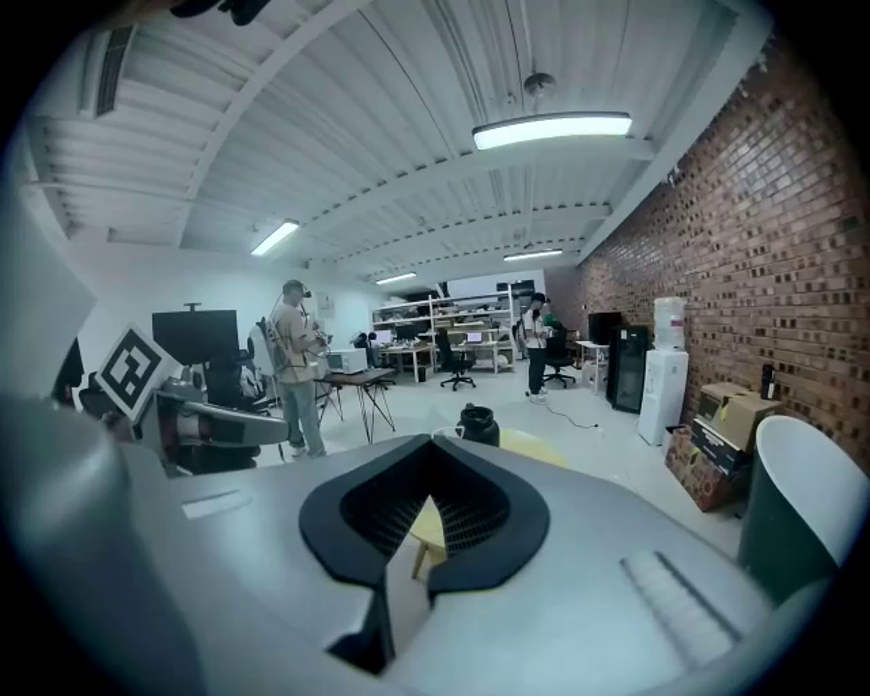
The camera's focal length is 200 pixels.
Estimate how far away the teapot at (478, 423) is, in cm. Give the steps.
Actual size ≈ 11.5 cm
Endpoints: (460, 419), (500, 429)
Size in the image = √((500 − 460)² + (429 − 419)²) = 41 px
Distance from the camera = focal length × actual size ÷ size in the image = 200 × 11.5 ÷ 41 = 56.1 cm
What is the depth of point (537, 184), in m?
2.114
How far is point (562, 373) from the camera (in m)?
3.727
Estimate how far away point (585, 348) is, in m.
3.289
